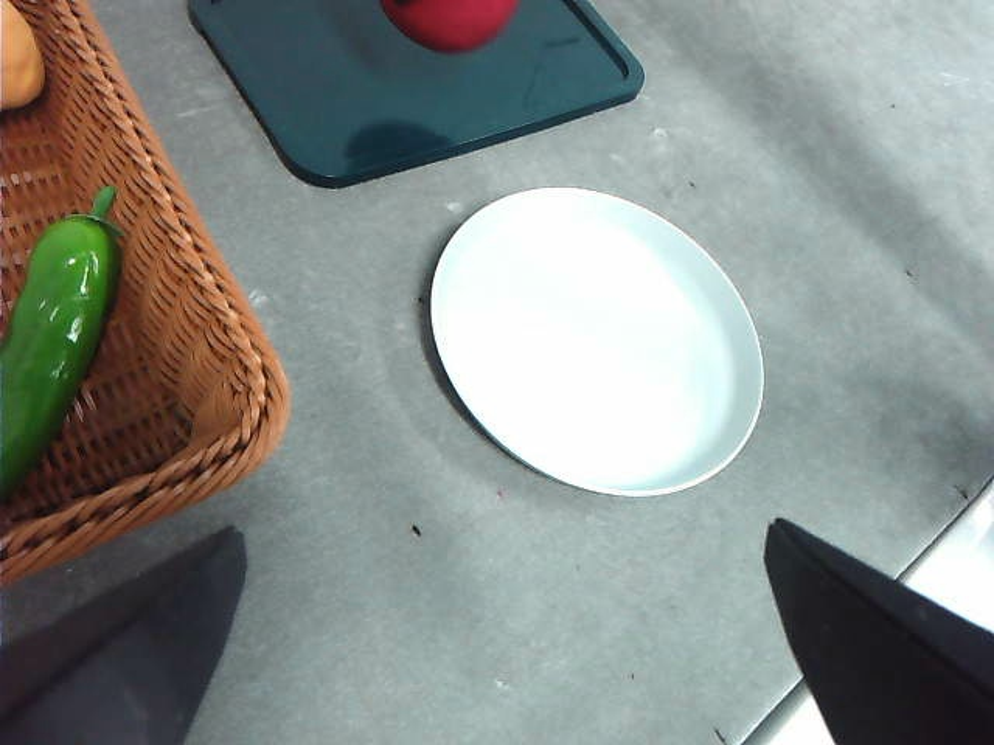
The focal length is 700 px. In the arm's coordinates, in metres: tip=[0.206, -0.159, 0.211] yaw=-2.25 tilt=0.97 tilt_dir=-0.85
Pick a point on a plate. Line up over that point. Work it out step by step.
Plate: pixel (598, 342)
Going straight down, the gripper lands at: (396, 714)
Gap right in the picture ≈ 0.092 m
Gap up in the picture ≈ 0.185 m
Picture right, in the arm's axes = (cos(yaw), sin(yaw)) = (cos(-2.25), sin(-2.25)) = (-0.628, -0.778)
Picture up, in the arm's axes = (-sin(yaw), cos(yaw)) = (0.778, -0.628)
Move = gap right * picture right + gap up * picture up = 0.092 * (-0.628, -0.778) + 0.185 * (0.778, -0.628) = (0.086, -0.188) m
Goal = tip + move = (0.206, -0.159) + (0.086, -0.188) = (0.292, -0.347) m
Length of the move = sqrt(0.086^2 + (-0.188)^2) = 0.207 m
Lined up before moving (within 0.02 m)? 0.207 >= 0.02, so no
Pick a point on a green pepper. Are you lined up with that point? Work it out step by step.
Green pepper: pixel (50, 342)
Going straight down, the gripper lands at: (396, 714)
Gap right in the picture ≈ -0.147 m
Gap up in the picture ≈ 0.117 m
Picture right, in the arm's axes = (cos(yaw), sin(yaw)) = (cos(-2.25), sin(-2.25)) = (-0.628, -0.778)
Picture up, in the arm's axes = (-sin(yaw), cos(yaw)) = (0.778, -0.628)
Move = gap right * picture right + gap up * picture up = -0.147 * (-0.628, -0.778) + 0.117 * (0.778, -0.628) = (0.183, 0.041) m
Goal = tip + move = (0.206, -0.159) + (0.183, 0.041) = (0.389, -0.118) m
Length of the move = sqrt(0.183^2 + 0.041^2) = 0.188 m
Lined up (within 0.02 m)? 0.188 >= 0.02, so no
